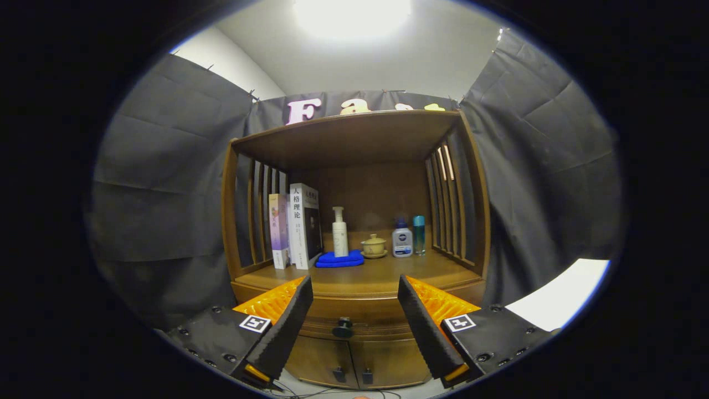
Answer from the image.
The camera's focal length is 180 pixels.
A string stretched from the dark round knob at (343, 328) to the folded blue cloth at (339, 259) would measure 24.6 centimeters.
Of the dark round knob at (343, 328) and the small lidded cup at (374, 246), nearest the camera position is the dark round knob.
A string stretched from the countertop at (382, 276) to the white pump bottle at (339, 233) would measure 21.7 centimeters.
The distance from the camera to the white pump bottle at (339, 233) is 54.9 centimeters.
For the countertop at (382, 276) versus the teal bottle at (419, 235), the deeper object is the teal bottle.
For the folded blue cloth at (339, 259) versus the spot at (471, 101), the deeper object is the spot at (471, 101).
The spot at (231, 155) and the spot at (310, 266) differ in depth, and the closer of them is the spot at (231, 155).
